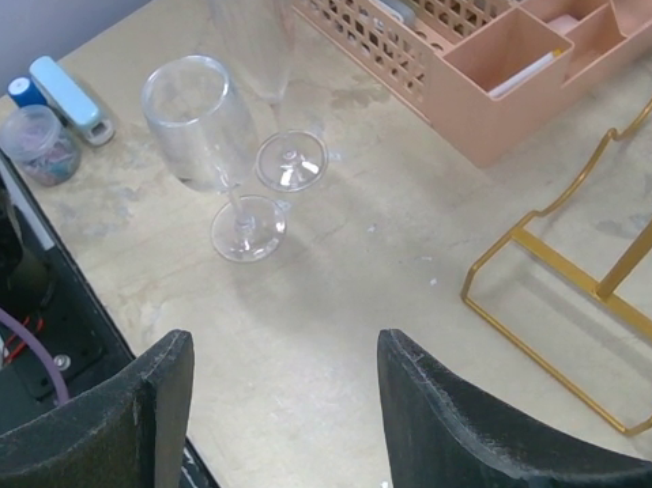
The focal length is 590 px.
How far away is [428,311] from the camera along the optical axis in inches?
18.72

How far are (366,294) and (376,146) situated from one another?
15.0cm

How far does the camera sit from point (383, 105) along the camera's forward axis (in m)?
0.580

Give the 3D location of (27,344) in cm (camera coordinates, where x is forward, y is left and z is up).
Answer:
(46.2, 24.3, -8.2)

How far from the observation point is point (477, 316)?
1.540ft

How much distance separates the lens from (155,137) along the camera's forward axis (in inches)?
15.01

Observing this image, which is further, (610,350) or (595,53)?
(595,53)

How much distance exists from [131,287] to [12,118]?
0.207 meters

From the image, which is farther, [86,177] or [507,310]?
[86,177]

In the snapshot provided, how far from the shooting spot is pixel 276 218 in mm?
533

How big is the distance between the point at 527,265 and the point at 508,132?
11.4 cm

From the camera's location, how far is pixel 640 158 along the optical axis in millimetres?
522

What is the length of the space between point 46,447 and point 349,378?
395 mm

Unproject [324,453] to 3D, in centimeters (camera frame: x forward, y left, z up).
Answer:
(43.1, 0.1, -15.6)

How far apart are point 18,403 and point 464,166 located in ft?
1.416

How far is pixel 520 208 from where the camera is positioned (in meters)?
0.510

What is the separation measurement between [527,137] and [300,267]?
23.3 cm

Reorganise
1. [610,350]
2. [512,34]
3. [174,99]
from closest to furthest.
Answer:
[174,99], [610,350], [512,34]

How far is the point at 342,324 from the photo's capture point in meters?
0.478

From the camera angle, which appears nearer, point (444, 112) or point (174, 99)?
point (174, 99)

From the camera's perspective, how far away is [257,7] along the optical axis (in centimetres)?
38.4

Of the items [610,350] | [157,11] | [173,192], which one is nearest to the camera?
[610,350]

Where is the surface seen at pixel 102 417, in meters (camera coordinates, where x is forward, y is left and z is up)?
(0.085, 0.033, -0.026)
